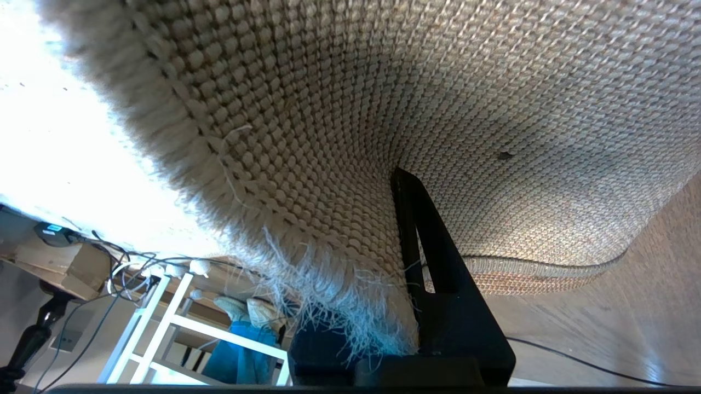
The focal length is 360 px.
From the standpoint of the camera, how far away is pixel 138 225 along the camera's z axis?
77.8 centimetres

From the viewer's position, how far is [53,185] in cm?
63.2

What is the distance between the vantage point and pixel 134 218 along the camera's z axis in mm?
744

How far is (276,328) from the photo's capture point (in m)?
1.358
